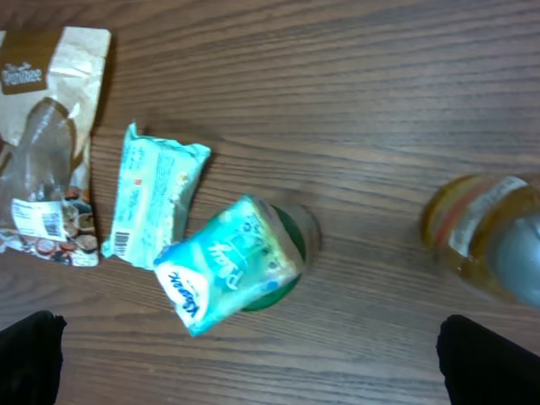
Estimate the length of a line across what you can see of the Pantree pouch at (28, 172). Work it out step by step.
Physical span ≈ 20.7 cm
Opposite edges: (24, 251), (36, 32)
Apparent span = √((36 - 24)² + (251 - 32)²) = 219 px
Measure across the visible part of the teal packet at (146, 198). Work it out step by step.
Physical span ≈ 6.3 cm
Opposite edges: (118, 189), (188, 212)
Apparent span = √((188 - 118)² + (212 - 189)²) = 74 px
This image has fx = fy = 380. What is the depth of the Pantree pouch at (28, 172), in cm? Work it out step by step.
Distance = focal length · physical span / apparent span = 380 · 20.7 / 219 = 35.9 cm
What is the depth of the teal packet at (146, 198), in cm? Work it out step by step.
Distance = focal length · physical span / apparent span = 380 · 6.3 / 74 = 32.4 cm
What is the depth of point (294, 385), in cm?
30.6
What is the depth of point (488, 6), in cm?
25.6
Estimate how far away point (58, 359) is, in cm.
9.5
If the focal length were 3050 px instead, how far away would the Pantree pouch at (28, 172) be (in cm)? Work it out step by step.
Distance = focal length · physical span / apparent span = 3050 · 20.7 / 219 = 288.3 cm
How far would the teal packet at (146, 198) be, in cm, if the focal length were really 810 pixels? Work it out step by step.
Distance = focal length · physical span / apparent span = 810 · 6.3 / 74 = 69.0 cm
